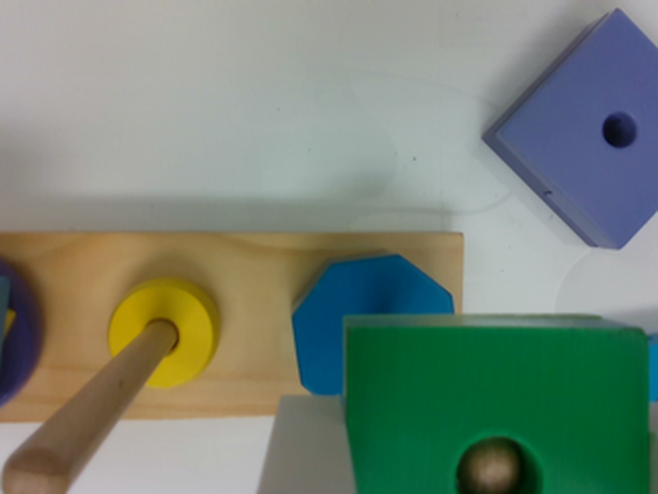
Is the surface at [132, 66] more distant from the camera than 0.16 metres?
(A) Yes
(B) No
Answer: A
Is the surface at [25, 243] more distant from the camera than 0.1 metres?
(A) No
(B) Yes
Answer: B
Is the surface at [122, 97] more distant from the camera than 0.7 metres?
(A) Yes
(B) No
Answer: B
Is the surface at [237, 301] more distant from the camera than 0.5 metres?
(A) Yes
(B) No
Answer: B
